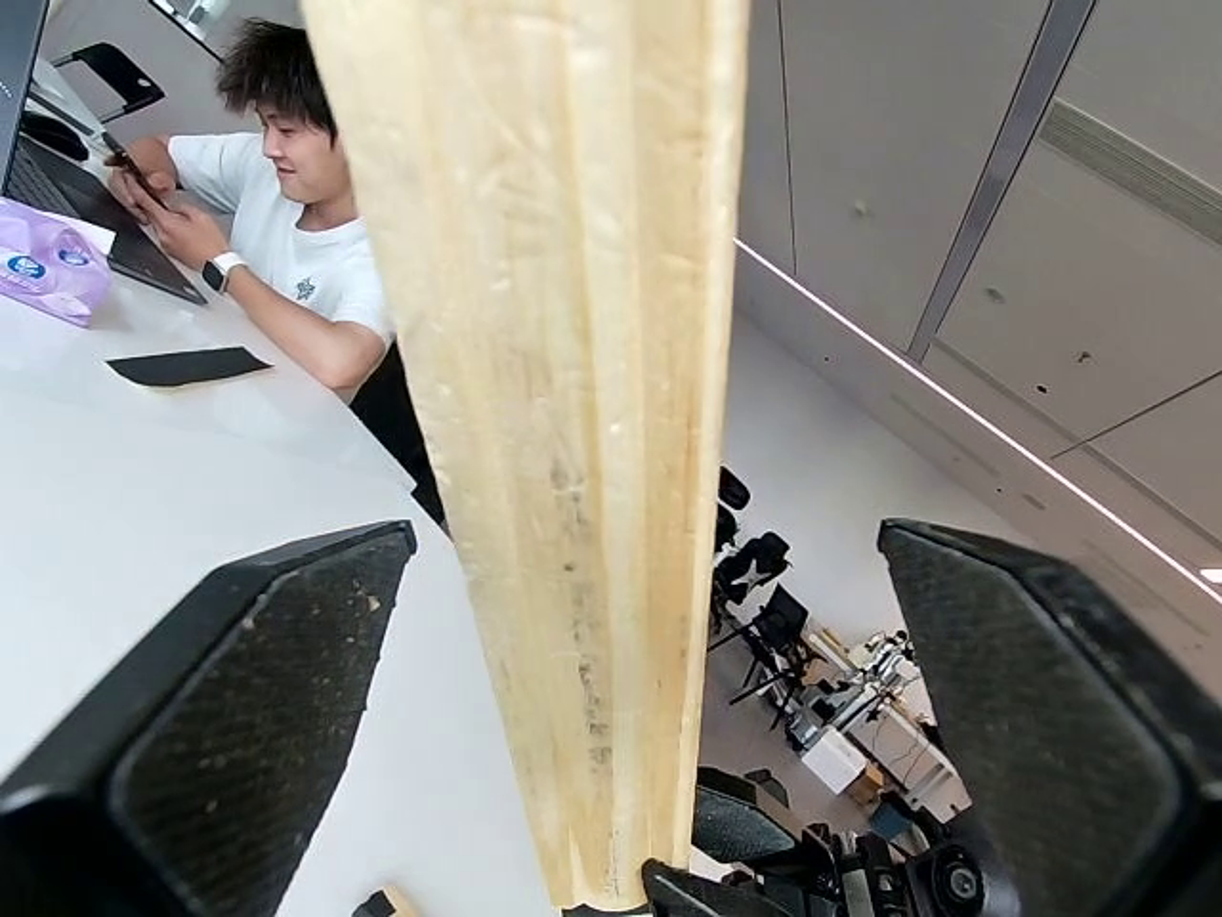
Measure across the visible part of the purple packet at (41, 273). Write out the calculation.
True span ≈ 7.8 cm
Endpoints: (28, 305), (62, 224)
Span in the image = √((62 - 28)² + (305 - 224)²) = 88 px
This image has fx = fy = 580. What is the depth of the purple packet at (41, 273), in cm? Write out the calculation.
Depth = focal length · true span / span in the image = 580 · 7.8 / 88 = 51.4 cm
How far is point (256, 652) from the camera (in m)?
0.061
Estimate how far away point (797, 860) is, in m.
0.188
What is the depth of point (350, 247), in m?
0.958
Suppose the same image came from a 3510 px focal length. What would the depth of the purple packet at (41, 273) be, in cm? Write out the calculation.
Depth = focal length · true span / span in the image = 3510 · 7.8 / 88 = 311.1 cm
